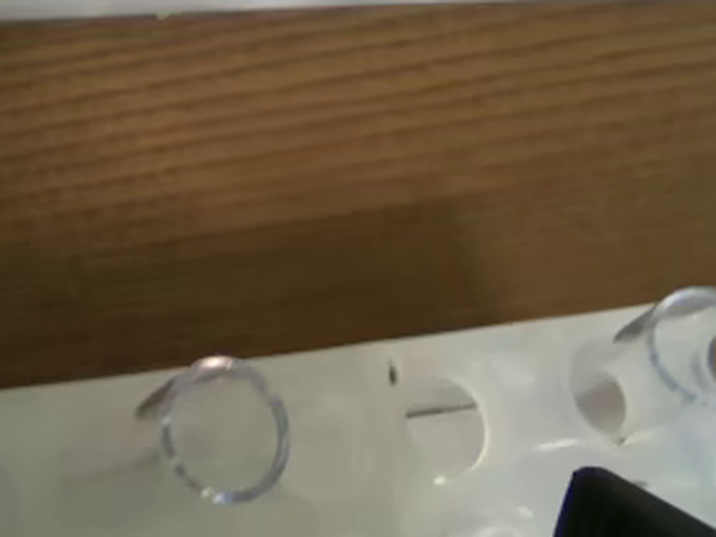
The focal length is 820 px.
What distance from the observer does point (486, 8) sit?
0.313m

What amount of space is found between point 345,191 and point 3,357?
0.116 metres

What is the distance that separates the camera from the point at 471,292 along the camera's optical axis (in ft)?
0.868

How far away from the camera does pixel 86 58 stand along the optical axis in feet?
0.798

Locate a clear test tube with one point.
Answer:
(224, 430)

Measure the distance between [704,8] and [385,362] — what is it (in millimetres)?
275

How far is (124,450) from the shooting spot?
0.122m

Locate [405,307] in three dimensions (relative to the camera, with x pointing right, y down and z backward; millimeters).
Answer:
(13, 11, -253)

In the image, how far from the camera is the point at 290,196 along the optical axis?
252mm

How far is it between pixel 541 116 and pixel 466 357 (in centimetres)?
17.5

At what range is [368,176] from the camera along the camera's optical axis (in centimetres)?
26.6

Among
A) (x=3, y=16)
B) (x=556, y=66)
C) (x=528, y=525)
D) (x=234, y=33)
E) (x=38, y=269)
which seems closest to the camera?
(x=528, y=525)

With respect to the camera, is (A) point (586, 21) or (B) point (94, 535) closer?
(B) point (94, 535)

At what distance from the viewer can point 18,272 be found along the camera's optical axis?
21.2 cm

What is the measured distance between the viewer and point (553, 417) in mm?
152

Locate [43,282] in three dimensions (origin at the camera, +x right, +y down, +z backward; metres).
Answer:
(-0.086, 0.004, -0.214)

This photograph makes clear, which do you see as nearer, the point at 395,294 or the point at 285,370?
the point at 285,370

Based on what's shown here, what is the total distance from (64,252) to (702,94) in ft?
0.807
